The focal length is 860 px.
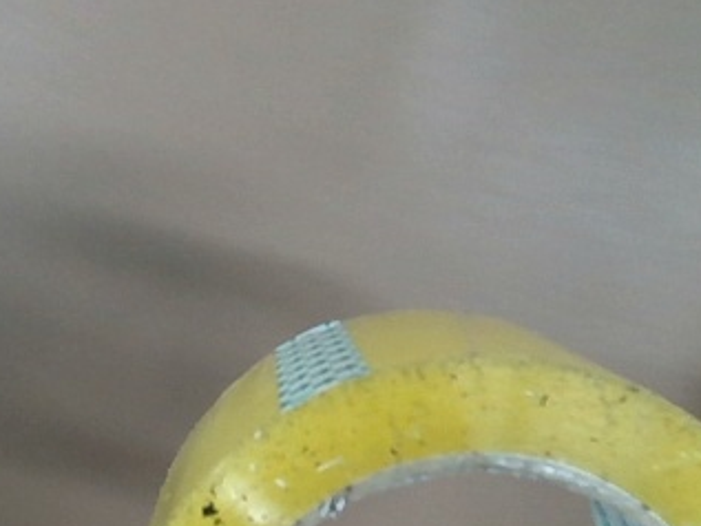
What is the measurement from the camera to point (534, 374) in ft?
0.418

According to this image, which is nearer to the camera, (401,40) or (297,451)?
(297,451)

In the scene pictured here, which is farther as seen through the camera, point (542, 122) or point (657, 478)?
point (542, 122)

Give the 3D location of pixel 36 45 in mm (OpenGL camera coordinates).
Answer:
(-125, 87, -332)

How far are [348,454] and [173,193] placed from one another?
23.6 cm

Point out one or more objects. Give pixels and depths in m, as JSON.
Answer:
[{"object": "tape", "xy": [485, 434], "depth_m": 0.127}]

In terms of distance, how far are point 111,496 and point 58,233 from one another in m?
0.115

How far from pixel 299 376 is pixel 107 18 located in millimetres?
243

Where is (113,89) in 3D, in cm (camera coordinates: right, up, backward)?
(-9.4, 6.9, -33.5)

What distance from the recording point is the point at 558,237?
35.3 cm

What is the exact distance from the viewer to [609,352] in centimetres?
35.6

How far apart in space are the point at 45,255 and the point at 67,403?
0.063 meters

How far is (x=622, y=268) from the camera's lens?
1.159 feet

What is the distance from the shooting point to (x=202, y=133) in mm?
341

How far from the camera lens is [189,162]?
13.49 inches

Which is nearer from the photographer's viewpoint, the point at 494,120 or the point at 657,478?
the point at 657,478

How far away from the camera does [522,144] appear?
0.350m

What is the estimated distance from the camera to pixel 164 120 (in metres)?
0.338
